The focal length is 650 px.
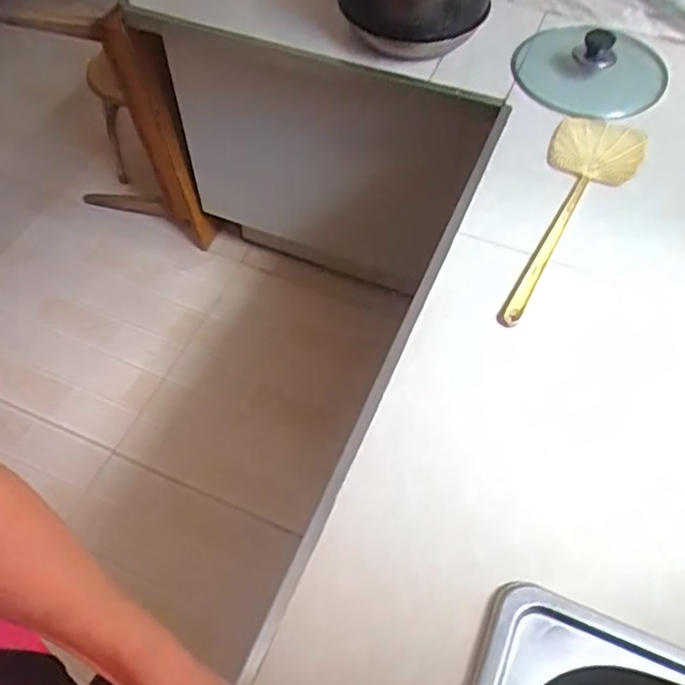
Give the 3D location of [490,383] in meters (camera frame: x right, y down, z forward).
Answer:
(0.158, 0.044, 0.705)

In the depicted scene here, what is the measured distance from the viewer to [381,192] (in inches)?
56.76

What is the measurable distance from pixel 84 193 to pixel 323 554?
1.452m

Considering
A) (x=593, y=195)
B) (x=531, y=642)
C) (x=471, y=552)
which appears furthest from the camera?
(x=593, y=195)

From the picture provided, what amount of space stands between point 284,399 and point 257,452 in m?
0.161

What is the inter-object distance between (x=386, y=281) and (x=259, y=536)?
0.711 metres

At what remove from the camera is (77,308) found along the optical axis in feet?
5.126

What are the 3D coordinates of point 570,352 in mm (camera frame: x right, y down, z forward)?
(250, 11, 728)

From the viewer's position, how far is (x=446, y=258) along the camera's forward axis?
793mm

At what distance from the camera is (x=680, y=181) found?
0.868m

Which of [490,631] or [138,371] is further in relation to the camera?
[138,371]

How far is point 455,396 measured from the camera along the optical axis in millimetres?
695

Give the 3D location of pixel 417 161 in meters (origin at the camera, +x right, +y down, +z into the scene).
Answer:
(0.154, -0.374, 1.371)

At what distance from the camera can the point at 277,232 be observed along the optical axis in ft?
5.120

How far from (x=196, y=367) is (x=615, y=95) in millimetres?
1013

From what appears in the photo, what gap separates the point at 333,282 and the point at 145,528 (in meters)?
0.737

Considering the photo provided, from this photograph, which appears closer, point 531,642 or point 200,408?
point 531,642

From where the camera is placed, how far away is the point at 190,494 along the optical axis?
52.44 inches

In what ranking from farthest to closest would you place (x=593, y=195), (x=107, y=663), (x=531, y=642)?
(x=593, y=195) → (x=531, y=642) → (x=107, y=663)

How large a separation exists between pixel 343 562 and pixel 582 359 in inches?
13.62

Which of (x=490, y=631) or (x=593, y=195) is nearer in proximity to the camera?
(x=490, y=631)

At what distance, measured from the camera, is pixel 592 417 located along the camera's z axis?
0.692 meters

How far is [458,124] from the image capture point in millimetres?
1292
